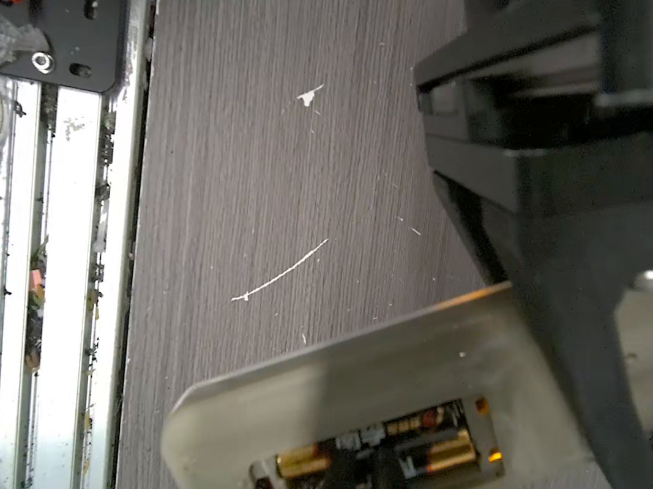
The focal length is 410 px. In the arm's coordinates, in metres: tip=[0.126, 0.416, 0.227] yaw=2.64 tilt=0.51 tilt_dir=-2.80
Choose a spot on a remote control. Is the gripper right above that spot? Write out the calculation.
Remote control: at (380, 364)
Where the gripper would land: (257, 281)
Offset right in the picture ~ 0.003 m
Offset up in the picture ~ 0.023 m, after correcting for the viewing angle (in raw pixels, the point is below the landing spot)
Picture right, in the arm's axes = (cos(yaw), sin(yaw)) = (cos(2.64), sin(2.64)) = (-0.877, 0.481)
Picture up, in the arm's axes = (-sin(yaw), cos(yaw)) = (-0.481, -0.877)
Move = offset right * picture right + offset up * picture up = 0.003 * (-0.877, 0.481) + 0.023 * (-0.481, -0.877) = (-0.014, -0.019) m
New position = tip + move = (0.126, 0.416) + (-0.014, -0.019) = (0.112, 0.397) m
Distance to move = sqrt((-0.014)**2 + (-0.019)**2) = 0.024 m
Lined up (within 0.02 m)? 0.024 >= 0.02, so no
